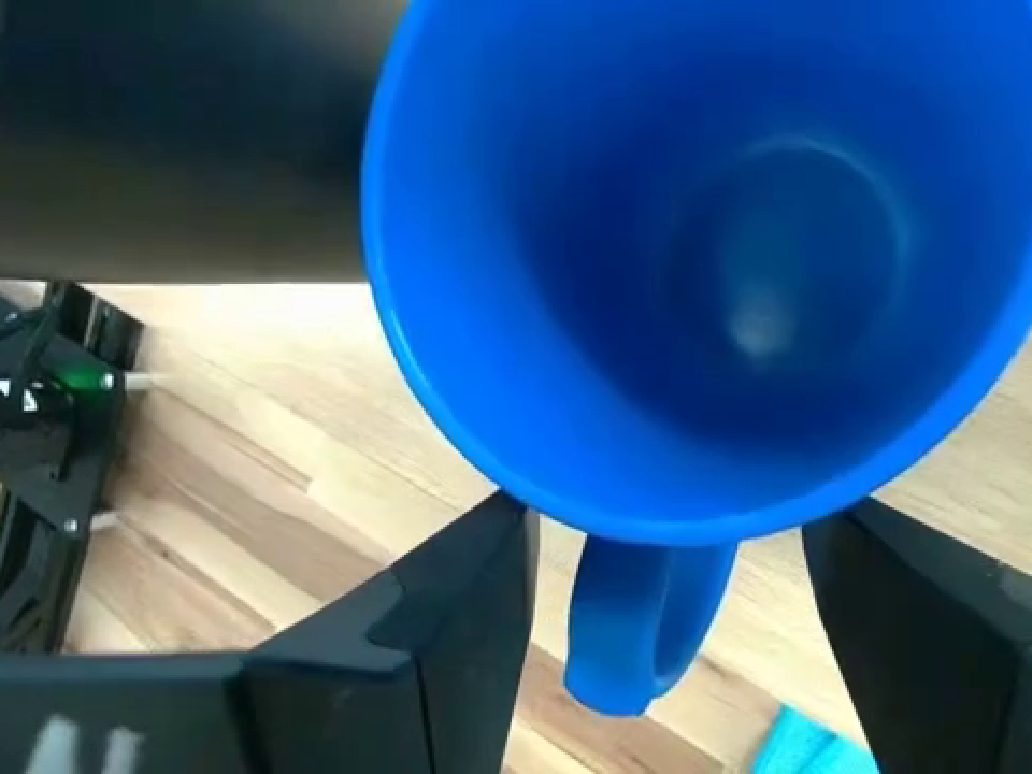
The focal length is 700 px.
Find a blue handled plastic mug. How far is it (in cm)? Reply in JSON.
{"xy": [721, 201], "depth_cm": 15.5}
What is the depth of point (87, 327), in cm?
45.9
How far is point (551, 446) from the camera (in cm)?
9.8
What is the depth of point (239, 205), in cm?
10.4
